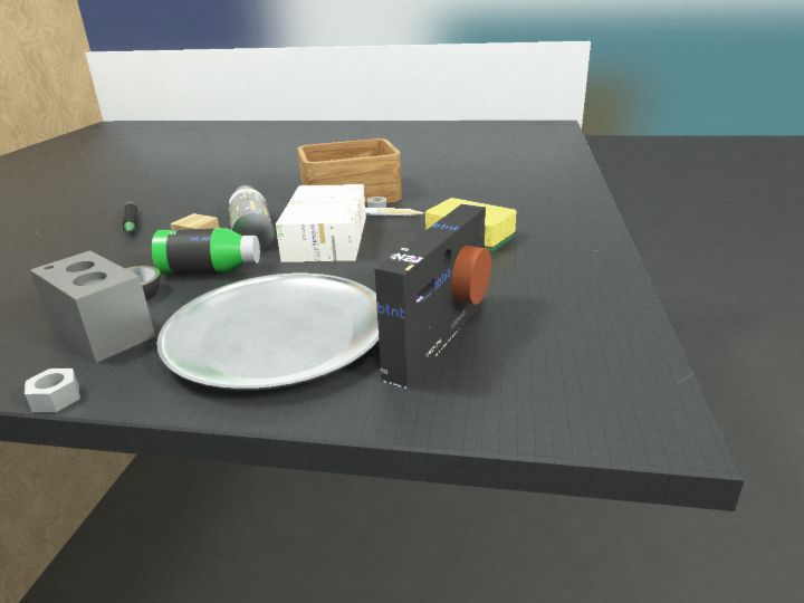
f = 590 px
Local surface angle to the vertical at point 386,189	0 degrees
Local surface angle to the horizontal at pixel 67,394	90 degrees
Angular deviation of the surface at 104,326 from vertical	0 degrees
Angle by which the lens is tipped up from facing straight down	62 degrees
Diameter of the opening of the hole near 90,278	1 inch
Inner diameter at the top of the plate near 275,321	7 inches
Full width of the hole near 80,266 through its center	1 inch
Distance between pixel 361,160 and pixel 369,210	3 inches
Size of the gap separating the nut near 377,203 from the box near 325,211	1 inch
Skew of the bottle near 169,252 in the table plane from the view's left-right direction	0 degrees
